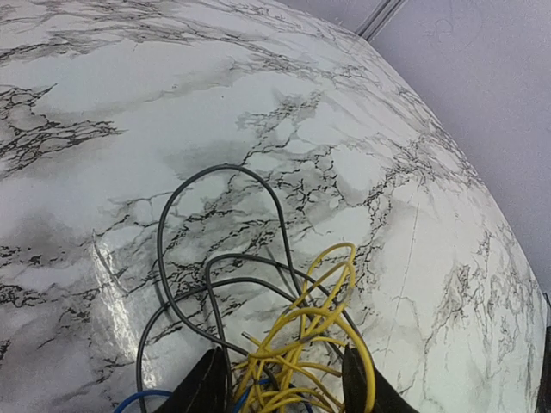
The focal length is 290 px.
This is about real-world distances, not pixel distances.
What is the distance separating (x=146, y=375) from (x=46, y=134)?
118 millimetres

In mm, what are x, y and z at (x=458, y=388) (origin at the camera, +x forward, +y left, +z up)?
(152, -124, -123)

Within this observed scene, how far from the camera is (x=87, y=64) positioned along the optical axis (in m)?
0.140

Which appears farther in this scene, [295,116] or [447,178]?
[447,178]

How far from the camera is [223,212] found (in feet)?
0.451

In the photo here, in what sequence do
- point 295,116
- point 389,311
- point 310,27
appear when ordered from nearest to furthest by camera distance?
point 389,311
point 295,116
point 310,27

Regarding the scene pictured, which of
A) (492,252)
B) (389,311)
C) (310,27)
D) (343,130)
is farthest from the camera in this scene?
(310,27)

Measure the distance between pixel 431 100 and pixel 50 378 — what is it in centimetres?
69.2

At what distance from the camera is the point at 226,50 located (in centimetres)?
22.6

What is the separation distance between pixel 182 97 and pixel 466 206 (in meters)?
0.345

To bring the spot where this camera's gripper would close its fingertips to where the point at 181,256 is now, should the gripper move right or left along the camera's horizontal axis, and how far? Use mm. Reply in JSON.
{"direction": "left", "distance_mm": 42}

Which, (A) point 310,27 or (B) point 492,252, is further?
(A) point 310,27

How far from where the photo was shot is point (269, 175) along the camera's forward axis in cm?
16.7

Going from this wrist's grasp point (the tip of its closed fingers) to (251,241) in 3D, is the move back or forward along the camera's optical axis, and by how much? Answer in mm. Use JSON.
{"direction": "forward", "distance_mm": 44}

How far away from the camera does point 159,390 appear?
0.083m

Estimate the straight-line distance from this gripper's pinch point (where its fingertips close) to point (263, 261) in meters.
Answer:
0.052

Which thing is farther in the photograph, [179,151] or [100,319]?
[179,151]

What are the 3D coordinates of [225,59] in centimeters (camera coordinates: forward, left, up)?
(21.5, 4.5, 12.6)

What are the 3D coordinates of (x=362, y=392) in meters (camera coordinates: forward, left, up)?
(0.068, -0.023, -0.050)

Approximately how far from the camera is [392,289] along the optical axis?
0.168 metres

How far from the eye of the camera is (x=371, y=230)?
0.189 metres

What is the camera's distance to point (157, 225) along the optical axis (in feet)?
0.382

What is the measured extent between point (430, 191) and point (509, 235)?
0.890 ft

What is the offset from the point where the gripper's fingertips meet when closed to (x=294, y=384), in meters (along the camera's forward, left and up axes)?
(0.014, -0.004, -0.019)

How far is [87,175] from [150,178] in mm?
30

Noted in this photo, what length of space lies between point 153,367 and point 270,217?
0.302ft

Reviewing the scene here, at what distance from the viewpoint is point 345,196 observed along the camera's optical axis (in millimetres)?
193
